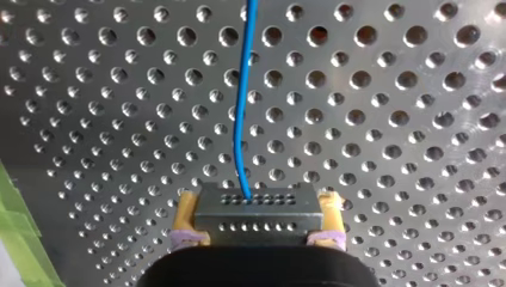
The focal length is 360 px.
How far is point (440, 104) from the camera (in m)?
0.17
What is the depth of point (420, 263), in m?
0.24
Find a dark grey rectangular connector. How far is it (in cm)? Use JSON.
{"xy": [271, 219], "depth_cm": 11.1}
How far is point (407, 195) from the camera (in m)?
0.20
